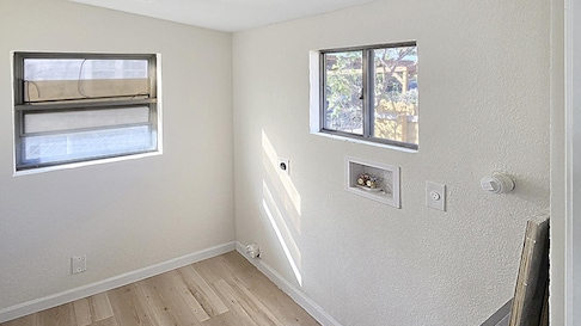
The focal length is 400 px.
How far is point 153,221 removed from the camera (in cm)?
337

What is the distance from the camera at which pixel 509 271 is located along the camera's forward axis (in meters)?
1.69

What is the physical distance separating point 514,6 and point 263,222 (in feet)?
7.93

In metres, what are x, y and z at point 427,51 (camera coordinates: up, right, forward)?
(0.52, 0.64, 1.93)

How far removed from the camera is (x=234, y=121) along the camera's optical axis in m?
3.71

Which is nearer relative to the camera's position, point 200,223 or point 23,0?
point 23,0

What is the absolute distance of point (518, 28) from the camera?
5.17 ft

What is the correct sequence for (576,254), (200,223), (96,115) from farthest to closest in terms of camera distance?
(200,223) → (96,115) → (576,254)

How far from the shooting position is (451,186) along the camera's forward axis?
190cm

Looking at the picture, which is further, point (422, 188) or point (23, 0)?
point (23, 0)

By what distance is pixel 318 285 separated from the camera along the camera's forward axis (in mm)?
2824

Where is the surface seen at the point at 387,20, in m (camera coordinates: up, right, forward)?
(0.73, 0.50, 2.11)

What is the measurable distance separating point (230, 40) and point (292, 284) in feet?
7.13

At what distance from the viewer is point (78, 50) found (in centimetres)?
285

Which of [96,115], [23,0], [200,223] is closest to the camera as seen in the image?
[23,0]

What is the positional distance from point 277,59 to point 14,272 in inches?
95.0

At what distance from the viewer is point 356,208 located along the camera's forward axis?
7.98ft

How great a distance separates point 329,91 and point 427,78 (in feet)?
2.85

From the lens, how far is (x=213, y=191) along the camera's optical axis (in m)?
3.71

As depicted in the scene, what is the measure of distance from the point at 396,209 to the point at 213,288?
5.78 feet

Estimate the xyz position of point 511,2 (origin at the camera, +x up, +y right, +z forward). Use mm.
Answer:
(612, 839, 1587)

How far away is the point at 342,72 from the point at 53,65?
6.90 feet
